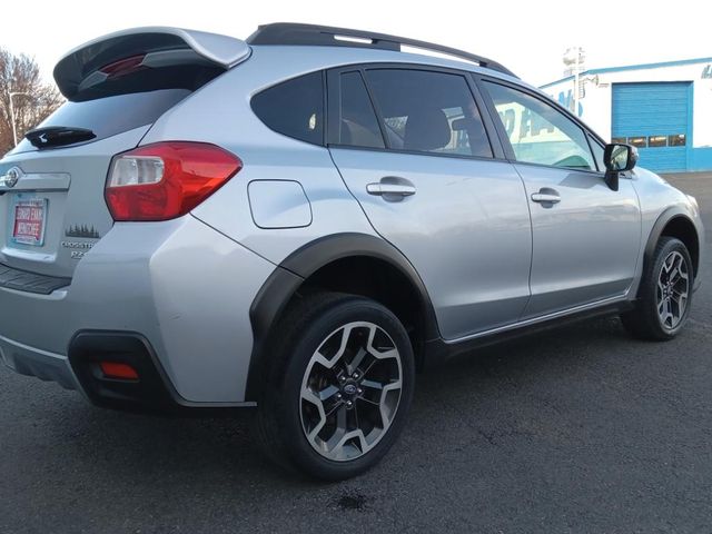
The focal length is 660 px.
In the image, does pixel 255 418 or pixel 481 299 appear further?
pixel 481 299

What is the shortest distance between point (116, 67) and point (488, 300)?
2.06 m

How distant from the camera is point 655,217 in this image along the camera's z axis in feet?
14.6

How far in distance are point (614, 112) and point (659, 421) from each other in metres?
32.9

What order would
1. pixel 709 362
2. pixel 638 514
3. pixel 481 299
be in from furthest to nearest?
pixel 709 362
pixel 481 299
pixel 638 514

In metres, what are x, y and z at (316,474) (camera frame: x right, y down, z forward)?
(-0.16, 0.84, 2.64)

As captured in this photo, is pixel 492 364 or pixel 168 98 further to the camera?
pixel 492 364

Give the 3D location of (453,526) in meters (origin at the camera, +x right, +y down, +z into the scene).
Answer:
(0.36, 0.95, 2.41)

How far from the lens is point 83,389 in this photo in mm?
2404

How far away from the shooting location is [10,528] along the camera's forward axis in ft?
7.98

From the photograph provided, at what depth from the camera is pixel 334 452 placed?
106 inches

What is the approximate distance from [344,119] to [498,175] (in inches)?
37.7

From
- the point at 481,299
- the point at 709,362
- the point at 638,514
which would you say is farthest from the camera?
the point at 709,362

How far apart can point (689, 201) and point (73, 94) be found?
164 inches

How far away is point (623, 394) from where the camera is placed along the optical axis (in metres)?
3.72

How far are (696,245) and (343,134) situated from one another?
3.38 m

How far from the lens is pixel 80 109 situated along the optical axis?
9.50 feet

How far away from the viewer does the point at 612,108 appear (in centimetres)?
3281

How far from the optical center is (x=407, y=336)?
2.91m

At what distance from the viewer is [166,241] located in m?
2.21

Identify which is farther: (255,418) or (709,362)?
(709,362)

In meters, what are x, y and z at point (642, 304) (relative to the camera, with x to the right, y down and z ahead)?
(1.96, 0.25, 4.48)

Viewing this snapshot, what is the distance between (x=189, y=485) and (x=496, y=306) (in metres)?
1.71
